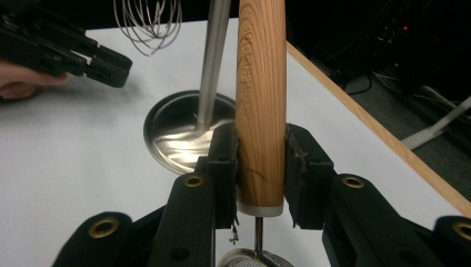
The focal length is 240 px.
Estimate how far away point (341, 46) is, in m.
1.456
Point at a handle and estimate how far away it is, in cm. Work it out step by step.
Position in the image: (261, 100)
Endpoints: (236, 108), (286, 108)
Span in pixels = 286 - 236 = 50 px
Real span ≈ 2.0 cm
Depth = focal length · real span / span in pixels = 240 · 2.0 / 50 = 9.6 cm
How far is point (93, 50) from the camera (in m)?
0.281
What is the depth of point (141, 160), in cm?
27.3
